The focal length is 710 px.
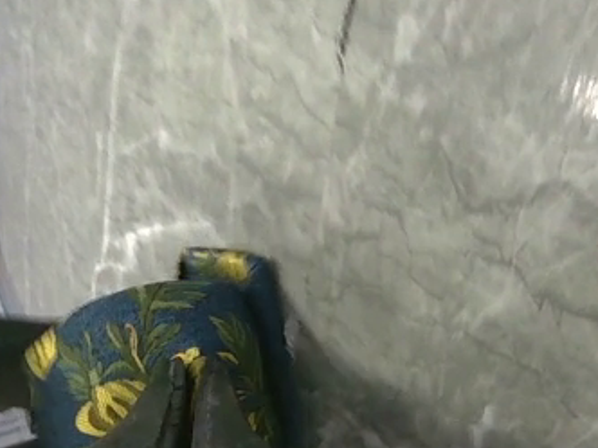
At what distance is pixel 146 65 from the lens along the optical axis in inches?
8.42

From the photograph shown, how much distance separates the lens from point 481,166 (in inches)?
4.12

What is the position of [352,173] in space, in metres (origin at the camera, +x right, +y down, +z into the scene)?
(0.009, -0.009, 0.133)

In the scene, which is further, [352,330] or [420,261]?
[352,330]

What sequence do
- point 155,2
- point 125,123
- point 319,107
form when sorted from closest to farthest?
point 319,107
point 155,2
point 125,123

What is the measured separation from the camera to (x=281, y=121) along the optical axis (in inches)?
5.92

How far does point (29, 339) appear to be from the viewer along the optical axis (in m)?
0.198

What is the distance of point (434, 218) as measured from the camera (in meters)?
0.115

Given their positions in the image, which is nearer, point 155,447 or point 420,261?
point 155,447

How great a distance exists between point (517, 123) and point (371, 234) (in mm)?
39

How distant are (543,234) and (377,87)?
0.040 metres

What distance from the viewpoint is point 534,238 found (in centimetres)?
9.9

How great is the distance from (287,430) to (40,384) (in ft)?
0.198

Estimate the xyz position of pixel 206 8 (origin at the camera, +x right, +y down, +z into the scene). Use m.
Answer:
(-0.022, -0.051, 0.172)

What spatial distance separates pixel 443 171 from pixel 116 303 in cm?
8.4

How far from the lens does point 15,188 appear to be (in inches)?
19.62

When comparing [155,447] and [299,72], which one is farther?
[299,72]

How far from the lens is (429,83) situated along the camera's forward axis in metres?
0.111

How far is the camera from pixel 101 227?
0.300m

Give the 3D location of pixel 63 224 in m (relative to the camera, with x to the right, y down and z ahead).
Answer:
(-0.126, 0.000, 0.370)

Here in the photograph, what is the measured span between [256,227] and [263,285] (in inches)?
0.55

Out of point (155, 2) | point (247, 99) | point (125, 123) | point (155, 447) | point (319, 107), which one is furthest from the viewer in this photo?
point (125, 123)

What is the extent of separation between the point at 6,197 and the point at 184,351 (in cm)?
45.3
